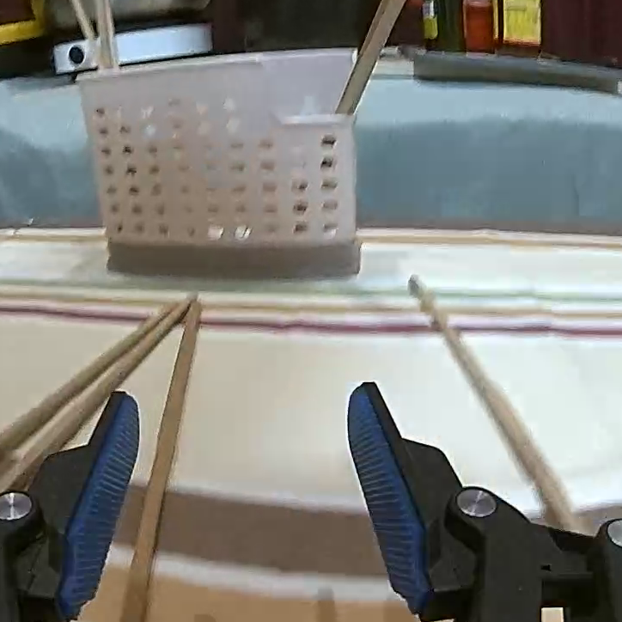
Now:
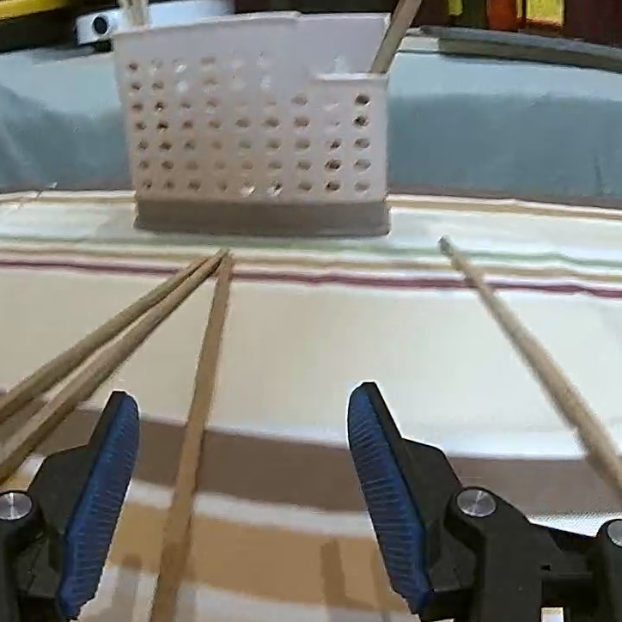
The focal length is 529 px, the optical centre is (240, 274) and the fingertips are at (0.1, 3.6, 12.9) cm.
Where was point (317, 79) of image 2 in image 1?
[283, 122]
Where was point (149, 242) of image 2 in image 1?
[120, 287]
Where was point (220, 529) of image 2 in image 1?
[181, 590]
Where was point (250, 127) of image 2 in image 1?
[217, 171]
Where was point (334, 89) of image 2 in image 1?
[300, 132]
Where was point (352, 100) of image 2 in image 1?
[318, 143]
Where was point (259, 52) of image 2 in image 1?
[225, 96]
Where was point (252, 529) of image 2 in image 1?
[212, 590]
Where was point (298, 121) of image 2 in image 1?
[264, 164]
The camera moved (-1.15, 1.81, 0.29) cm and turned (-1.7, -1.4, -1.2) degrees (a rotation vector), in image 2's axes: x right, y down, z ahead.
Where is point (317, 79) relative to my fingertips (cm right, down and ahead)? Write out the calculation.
In image 1: (283, 122)
Lens distortion: too large to triangulate
Depth: about 30.3 cm
Right of the camera: about 4.6 cm
Down from the camera: about -11.8 cm
From the fingertips = (right, down, depth) - fingertips = (4.6, -11.8, 30.3) - (0.1, 3.6, 12.9) = (4.5, -15.4, 17.4) cm
Between the fingers? no
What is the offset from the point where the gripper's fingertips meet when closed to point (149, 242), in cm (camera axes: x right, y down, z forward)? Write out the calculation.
In image 1: (120, 287)
Lens distortion: small
Without the rotation = (120, 287) rotated by (1.7, 1.4, 1.2) degrees = (133, 269)
Disparity in y = 269 - 242 = 27 px
Pixels from centre = 269 - 274 = -5 px
Depth = (focal length * move down - pixels from centre * move ahead) / disparity = (529 * 1.81 - (-5) * 0.29) / 27 = (957.49 - (-1.45)) / 27 = 958.94 / 27 = 35.5 cm
Right of the camera = (x - centre x) * depth / focal length = (149 - 240) * 35.5 / 529 = -6.1 cm
Down from the camera = (y - centre y) * depth / focal length = (242 - 274) * 35.5 / 529 = -2.1 cm
From the fingertips = (right, down, depth) - fingertips = (-6.1, -2.1, 35.5) - (0.1, 3.6, 12.9) = (-6.2, -5.7, 22.6) cm
Between the fingers? no
